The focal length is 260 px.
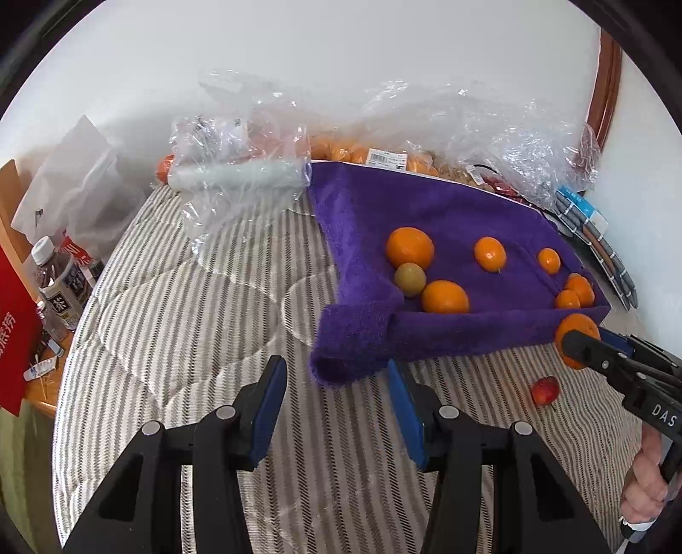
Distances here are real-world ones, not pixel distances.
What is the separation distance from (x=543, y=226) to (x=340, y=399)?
1.293 ft

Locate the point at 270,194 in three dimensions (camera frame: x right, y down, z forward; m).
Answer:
(-0.063, -0.095, 0.229)

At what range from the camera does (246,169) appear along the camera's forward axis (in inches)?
8.52

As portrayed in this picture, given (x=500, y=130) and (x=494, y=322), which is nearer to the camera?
(x=494, y=322)

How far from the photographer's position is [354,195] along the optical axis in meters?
0.225

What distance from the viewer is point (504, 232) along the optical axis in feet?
0.958

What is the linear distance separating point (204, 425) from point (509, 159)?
531 mm

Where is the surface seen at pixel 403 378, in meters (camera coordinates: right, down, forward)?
(0.026, 0.032, 0.097)

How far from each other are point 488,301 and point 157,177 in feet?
1.358

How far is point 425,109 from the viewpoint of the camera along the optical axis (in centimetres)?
33.7

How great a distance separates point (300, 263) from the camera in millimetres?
208

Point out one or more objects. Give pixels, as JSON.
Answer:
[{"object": "held orange", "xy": [577, 321]}]

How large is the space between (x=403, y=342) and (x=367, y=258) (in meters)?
0.061

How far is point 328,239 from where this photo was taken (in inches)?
8.77

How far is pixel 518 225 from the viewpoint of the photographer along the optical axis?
308 mm

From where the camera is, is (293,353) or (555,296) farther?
(555,296)

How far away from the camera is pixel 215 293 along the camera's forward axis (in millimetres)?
175

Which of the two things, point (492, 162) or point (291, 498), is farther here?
point (492, 162)
